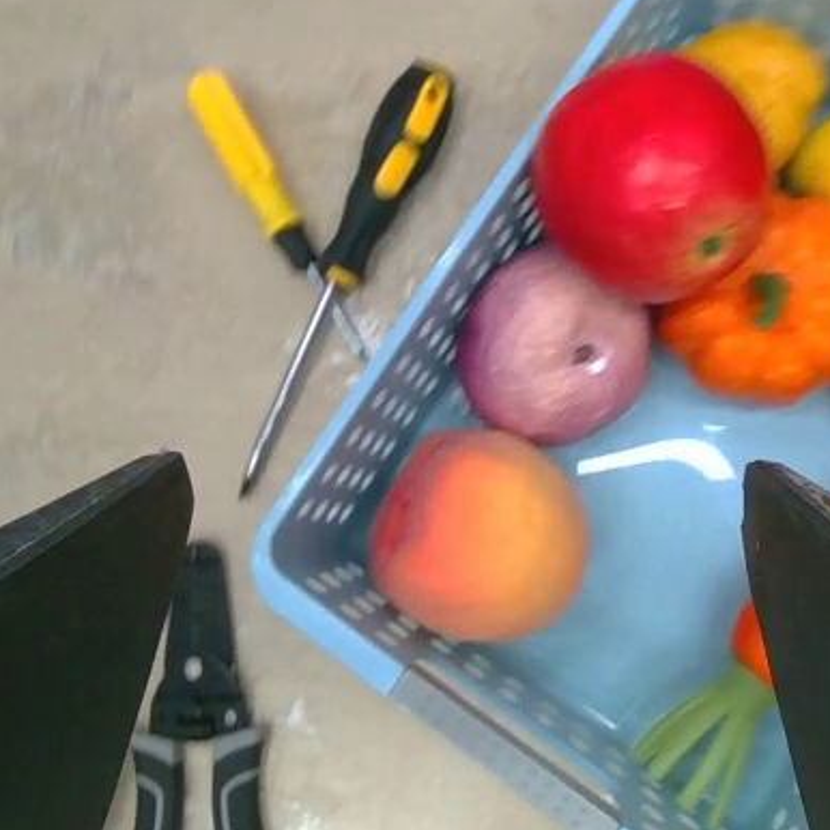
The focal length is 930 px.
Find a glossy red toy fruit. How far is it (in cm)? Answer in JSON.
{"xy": [652, 173], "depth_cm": 28.0}
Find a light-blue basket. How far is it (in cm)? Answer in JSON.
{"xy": [545, 704], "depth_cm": 34.1}
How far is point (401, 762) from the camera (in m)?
0.364
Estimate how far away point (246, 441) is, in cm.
39.6
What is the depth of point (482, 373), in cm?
33.1
